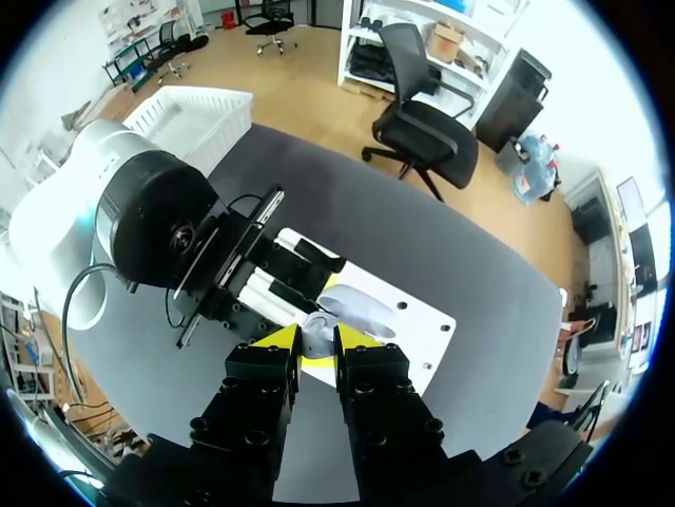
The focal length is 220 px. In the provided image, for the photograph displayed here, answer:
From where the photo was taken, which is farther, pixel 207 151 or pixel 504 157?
pixel 504 157

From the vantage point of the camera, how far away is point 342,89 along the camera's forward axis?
1568 mm

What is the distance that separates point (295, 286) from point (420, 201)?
30.2 cm

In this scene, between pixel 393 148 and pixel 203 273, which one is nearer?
pixel 203 273

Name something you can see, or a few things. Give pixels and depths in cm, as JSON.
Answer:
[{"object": "open case", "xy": [358, 313], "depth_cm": 10.7}, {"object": "small white earbud", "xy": [314, 336], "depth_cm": 10.6}]

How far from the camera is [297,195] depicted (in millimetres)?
346

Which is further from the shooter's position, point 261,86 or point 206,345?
point 261,86

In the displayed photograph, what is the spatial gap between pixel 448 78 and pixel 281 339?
81.42 inches

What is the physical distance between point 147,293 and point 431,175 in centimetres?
152.0

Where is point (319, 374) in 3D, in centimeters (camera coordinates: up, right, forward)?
(-16.7, -0.8, 25.8)

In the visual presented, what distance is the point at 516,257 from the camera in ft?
1.08

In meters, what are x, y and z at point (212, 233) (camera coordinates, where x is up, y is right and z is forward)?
(0.008, -0.072, 0.130)

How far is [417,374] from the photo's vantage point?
259 mm

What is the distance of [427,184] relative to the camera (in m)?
1.16

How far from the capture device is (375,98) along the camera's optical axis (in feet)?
5.07

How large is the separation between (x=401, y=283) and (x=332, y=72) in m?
2.19

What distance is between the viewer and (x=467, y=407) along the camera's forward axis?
241mm

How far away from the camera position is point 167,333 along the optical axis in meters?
0.27
